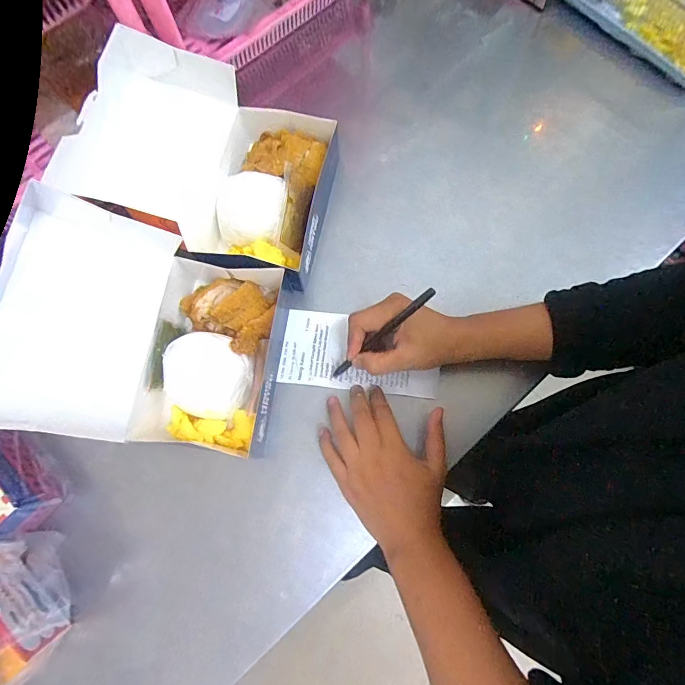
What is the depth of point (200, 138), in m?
0.34
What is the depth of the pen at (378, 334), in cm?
36.0
